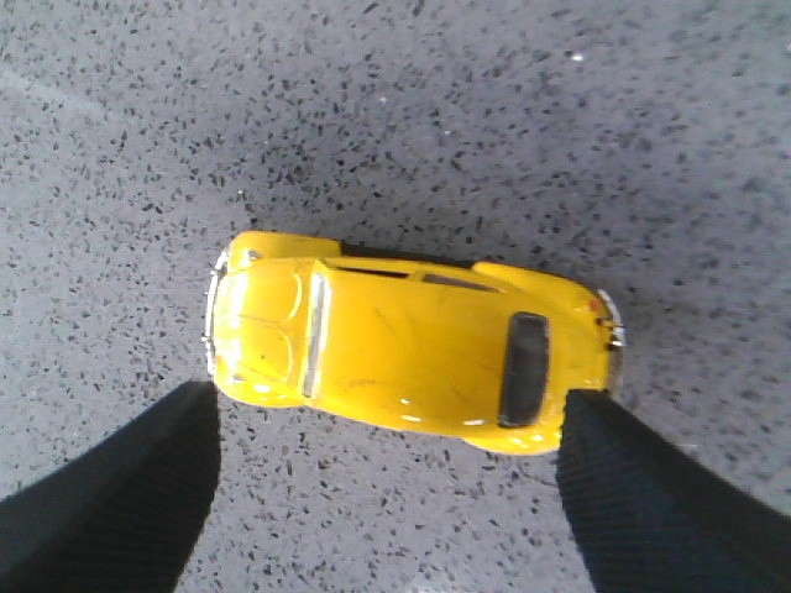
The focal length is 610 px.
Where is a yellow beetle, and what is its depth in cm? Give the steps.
Location: (473, 352)
Endpoints: (394, 429), (427, 262)
Size in pixels = √((427 − 394)² + (429 − 262)²) = 170 px
Physical size ≈ 4.0 cm
Depth = focal length × physical size / size in pixels = 610 × 4.0 / 170 = 14.4 cm
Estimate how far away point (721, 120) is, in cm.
15.7
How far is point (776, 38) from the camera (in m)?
0.155
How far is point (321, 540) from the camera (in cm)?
18.0
